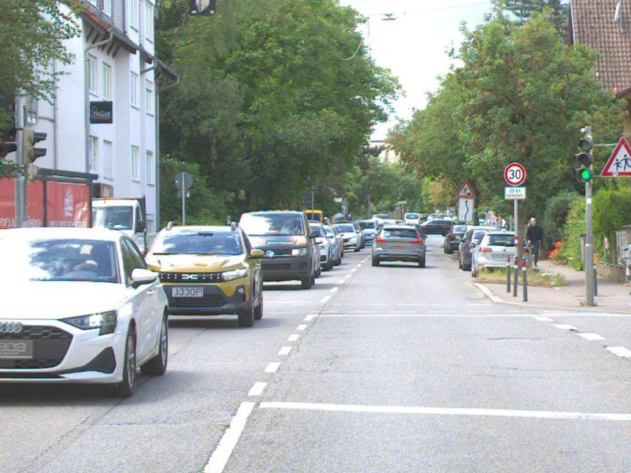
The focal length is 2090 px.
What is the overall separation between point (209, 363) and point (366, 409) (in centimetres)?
574

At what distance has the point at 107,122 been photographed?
221ft

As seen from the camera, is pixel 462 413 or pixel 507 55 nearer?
pixel 462 413

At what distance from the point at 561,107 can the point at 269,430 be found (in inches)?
1605

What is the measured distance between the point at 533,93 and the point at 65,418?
40.1 m

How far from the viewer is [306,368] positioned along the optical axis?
21.7 meters

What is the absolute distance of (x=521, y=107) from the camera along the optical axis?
55.4m

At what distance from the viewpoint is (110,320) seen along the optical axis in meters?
17.6

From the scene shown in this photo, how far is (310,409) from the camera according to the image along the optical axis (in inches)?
659

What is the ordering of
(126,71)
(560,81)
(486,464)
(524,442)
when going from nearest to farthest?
(486,464) < (524,442) < (560,81) < (126,71)

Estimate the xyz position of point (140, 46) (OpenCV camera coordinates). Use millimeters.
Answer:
(-6126, -6640, 73815)

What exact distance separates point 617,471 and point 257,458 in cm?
230

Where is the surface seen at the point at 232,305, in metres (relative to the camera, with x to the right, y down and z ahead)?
(-1.22, 1.01, 30.88)

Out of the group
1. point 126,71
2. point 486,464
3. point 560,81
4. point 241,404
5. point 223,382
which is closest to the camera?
point 486,464

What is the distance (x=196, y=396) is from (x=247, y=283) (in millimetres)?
12859

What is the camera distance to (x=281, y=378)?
20.3 m

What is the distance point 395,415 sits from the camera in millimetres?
16526

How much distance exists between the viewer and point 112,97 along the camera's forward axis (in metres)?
69.0

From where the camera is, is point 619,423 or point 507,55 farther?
point 507,55

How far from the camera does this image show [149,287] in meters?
18.6

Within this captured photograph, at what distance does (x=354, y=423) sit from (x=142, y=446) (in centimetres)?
224

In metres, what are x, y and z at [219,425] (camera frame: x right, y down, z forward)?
(-0.72, 1.41, 15.72)

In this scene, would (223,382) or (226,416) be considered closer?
(226,416)
